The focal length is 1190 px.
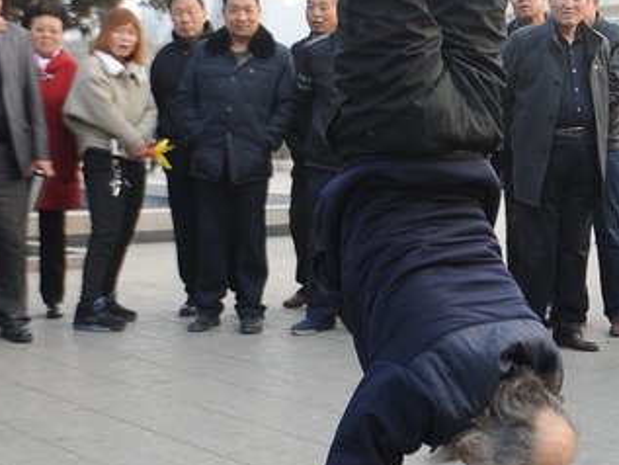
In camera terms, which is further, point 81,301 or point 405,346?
point 81,301

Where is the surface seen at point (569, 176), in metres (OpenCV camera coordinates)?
(1.47, -0.32, 6.65)

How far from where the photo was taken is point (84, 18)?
54.6 feet

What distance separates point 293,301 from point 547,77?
2744 millimetres

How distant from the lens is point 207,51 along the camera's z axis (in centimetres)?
761

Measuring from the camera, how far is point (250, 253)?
24.8ft

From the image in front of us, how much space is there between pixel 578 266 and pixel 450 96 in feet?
13.2

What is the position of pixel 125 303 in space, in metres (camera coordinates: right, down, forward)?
(-1.29, 0.51, 8.78)

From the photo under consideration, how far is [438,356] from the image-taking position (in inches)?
102

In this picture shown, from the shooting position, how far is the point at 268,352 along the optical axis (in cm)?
680

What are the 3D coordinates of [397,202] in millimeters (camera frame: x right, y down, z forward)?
(221, -76, 2998)

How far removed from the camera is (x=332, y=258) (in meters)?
3.21

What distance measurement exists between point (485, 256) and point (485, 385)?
0.45 meters

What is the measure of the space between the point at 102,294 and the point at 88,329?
0.77 ft

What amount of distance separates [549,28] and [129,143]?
9.05 ft

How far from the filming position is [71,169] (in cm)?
801

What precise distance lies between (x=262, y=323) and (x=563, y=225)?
6.73 ft

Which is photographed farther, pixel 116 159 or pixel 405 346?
pixel 116 159

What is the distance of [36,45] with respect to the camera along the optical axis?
8303mm

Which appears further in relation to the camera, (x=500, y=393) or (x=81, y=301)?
(x=81, y=301)

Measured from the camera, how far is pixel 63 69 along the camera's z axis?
8259mm
